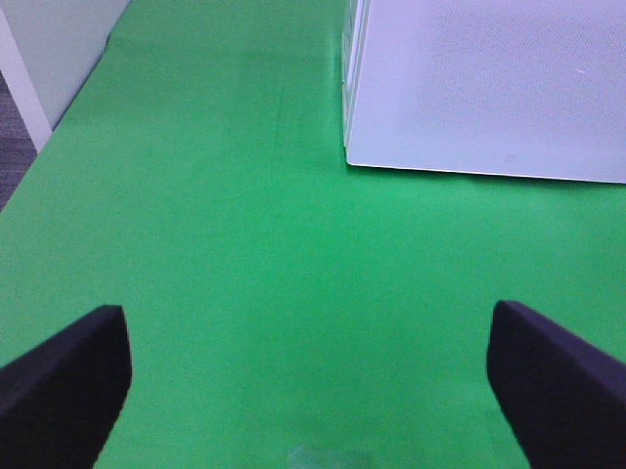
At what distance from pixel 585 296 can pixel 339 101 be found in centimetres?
34.5

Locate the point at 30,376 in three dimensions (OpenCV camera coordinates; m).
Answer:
(-0.048, 0.028, 0.084)

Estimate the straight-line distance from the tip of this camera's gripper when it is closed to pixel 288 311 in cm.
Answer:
28.3

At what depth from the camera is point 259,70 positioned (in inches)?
25.32

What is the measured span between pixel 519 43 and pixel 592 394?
0.387 meters

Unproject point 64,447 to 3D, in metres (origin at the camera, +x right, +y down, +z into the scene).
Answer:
(-0.046, 0.044, 0.091)

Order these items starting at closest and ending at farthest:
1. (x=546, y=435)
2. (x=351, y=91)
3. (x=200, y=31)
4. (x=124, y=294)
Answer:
(x=546, y=435), (x=124, y=294), (x=351, y=91), (x=200, y=31)

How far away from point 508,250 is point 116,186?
386 mm

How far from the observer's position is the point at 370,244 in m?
0.451

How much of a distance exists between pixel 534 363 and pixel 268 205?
390mm

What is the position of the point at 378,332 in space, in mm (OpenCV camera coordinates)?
(54, 96, 390)

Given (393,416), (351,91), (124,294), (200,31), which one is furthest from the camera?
(200,31)

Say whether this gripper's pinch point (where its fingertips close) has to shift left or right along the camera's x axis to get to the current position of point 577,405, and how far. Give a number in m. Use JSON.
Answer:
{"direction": "right", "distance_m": 0.048}

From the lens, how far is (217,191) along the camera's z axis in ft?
1.607

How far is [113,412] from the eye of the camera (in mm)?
112

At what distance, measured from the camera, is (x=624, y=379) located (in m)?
0.084

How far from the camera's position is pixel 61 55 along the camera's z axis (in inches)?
22.33

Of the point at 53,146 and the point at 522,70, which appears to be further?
the point at 53,146

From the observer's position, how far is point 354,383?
0.361 metres

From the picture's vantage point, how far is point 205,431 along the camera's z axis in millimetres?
333

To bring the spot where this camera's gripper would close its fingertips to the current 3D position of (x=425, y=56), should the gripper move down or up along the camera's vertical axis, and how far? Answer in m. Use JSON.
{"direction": "up", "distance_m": 0.166}

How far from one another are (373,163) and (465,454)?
0.911 feet

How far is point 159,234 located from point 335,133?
9.15 inches

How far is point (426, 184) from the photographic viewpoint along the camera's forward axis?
0.510 metres

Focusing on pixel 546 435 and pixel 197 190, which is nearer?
pixel 546 435

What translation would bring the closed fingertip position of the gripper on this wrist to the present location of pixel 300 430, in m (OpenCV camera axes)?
(-0.007, 0.119, 0.216)

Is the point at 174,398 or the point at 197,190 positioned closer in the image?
the point at 174,398
